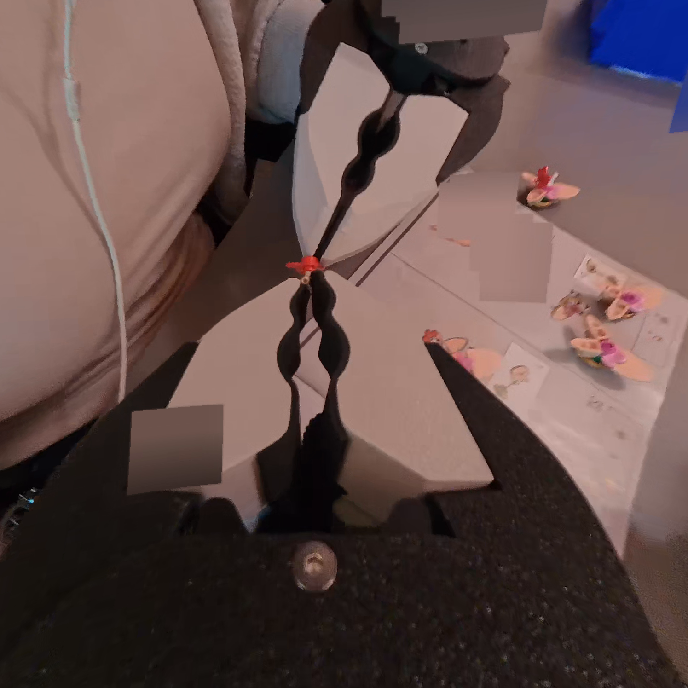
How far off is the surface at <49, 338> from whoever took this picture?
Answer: 137 millimeters
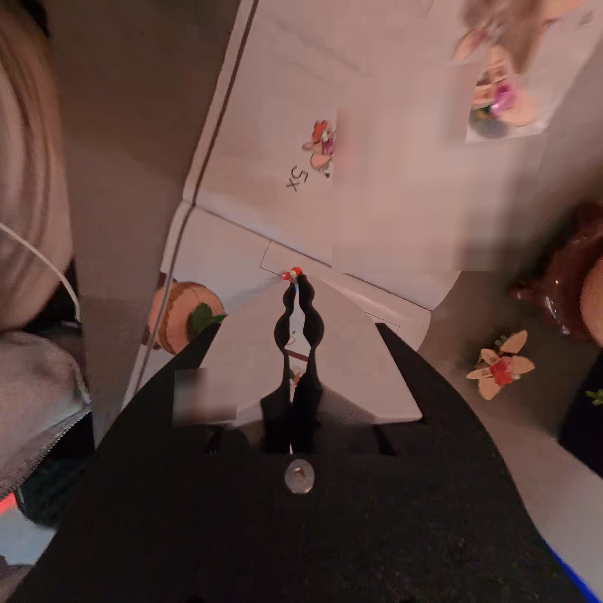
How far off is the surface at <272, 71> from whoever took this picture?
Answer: 134 millimeters
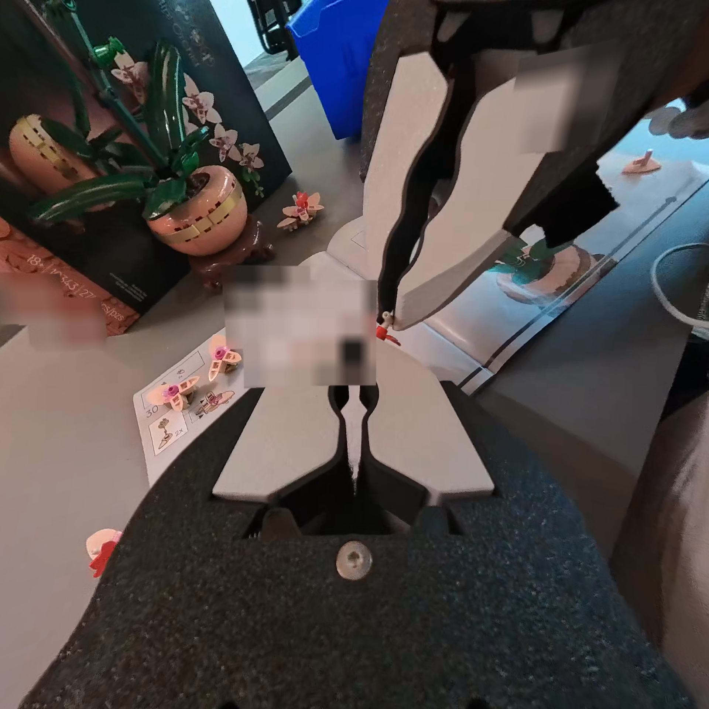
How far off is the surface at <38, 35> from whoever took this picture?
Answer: 192 millimeters
